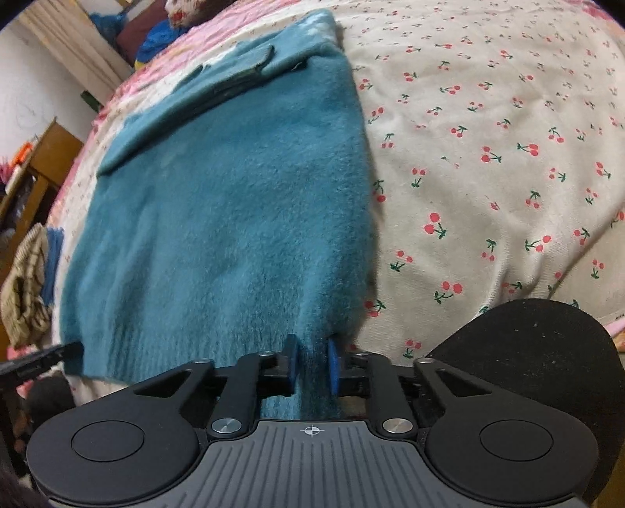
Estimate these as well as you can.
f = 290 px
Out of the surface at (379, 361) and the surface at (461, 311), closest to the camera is the surface at (379, 361).
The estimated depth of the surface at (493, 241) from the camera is fifteen centimetres.
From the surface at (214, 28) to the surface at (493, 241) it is ninety-eight centimetres.
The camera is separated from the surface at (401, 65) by twenty-two centimetres.
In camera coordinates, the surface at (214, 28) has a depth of sixty-four centimetres.
